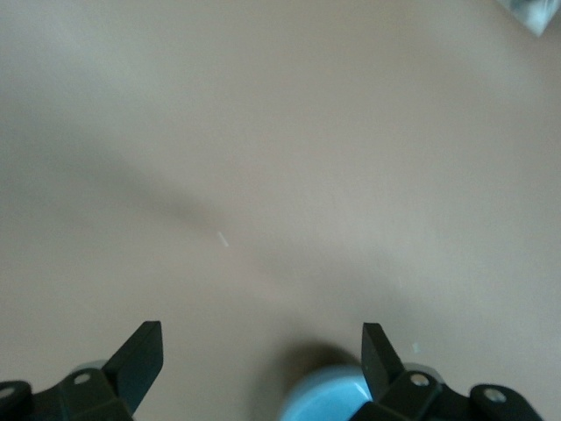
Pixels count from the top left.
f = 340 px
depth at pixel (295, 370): 13.0 inches
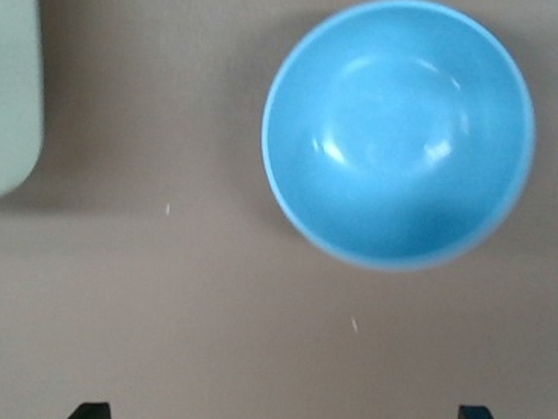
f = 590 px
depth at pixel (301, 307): 14.8 inches
